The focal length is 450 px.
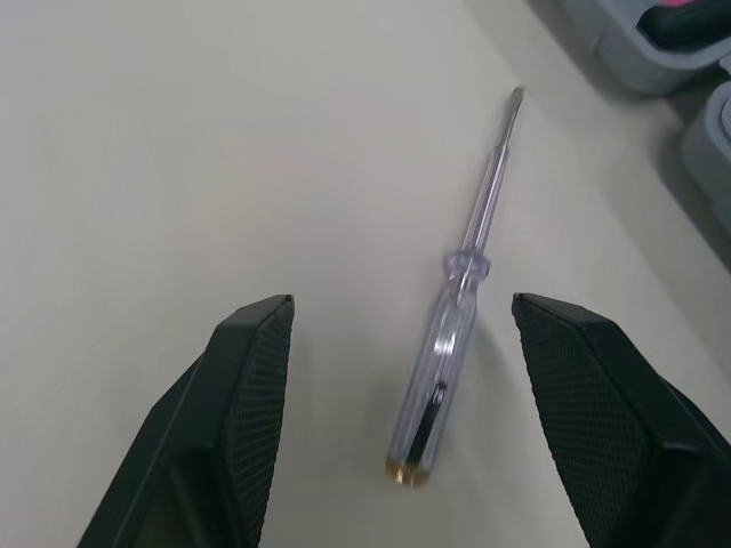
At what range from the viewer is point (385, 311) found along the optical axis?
125mm

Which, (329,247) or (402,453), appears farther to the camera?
(329,247)

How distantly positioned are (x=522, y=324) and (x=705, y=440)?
0.172 ft

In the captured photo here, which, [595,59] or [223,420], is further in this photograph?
[595,59]

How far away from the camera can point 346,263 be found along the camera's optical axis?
5.12 inches

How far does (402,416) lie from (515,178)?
75 millimetres

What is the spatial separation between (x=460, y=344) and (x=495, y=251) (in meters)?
0.028

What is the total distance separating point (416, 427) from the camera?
0.112m

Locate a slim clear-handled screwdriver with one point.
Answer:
(456, 308)

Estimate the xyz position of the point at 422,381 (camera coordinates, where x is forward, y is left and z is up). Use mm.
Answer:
(118, -15, -29)

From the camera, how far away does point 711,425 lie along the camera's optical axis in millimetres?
59

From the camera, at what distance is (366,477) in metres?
0.111

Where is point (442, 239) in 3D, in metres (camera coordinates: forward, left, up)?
(0.129, -0.022, 0.010)

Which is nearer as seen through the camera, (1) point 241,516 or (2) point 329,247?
(1) point 241,516

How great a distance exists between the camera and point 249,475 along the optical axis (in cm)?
6.6

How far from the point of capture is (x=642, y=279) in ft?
0.400

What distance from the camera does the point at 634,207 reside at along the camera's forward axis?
0.127 meters

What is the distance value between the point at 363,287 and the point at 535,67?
8.8 centimetres
